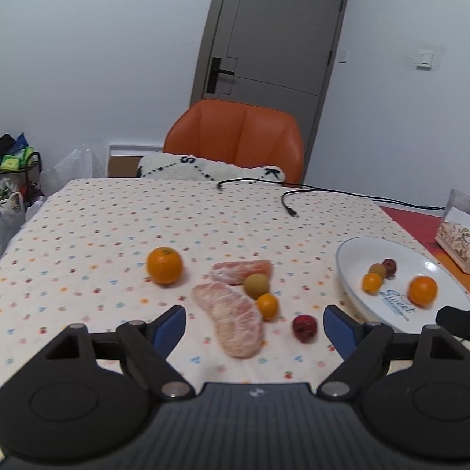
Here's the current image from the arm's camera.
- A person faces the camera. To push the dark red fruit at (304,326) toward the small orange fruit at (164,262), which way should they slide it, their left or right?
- right
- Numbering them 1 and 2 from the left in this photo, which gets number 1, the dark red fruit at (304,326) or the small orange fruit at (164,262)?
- the small orange fruit
